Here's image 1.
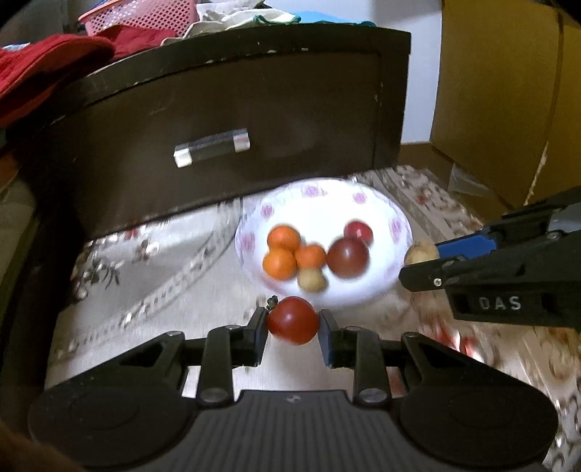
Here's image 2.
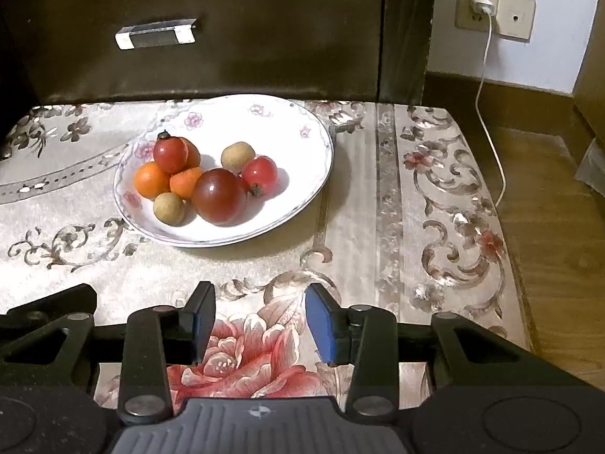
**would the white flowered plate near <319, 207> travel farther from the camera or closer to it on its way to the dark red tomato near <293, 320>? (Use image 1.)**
closer

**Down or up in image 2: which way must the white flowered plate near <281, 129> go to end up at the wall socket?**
up

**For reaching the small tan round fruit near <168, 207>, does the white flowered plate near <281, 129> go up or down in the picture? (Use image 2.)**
down

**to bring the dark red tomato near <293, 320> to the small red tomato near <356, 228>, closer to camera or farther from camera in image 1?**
farther

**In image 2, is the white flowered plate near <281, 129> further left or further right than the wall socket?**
left

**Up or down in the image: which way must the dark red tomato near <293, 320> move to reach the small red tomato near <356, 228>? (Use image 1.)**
up

